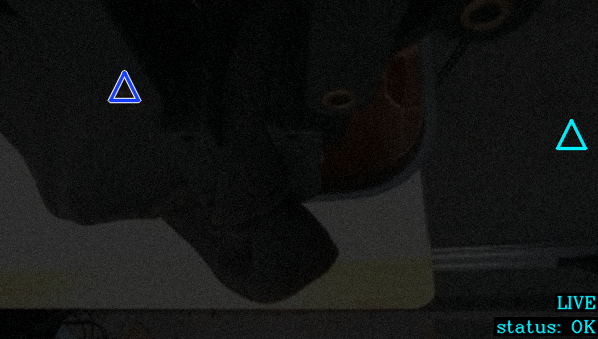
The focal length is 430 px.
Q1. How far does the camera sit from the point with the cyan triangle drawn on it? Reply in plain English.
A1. It's roughly 0.910 m from the lens.

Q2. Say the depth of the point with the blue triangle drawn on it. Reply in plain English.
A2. 0.070 m, roughly.

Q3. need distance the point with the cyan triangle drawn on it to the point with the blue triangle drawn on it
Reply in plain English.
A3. Close to 1.037 m.

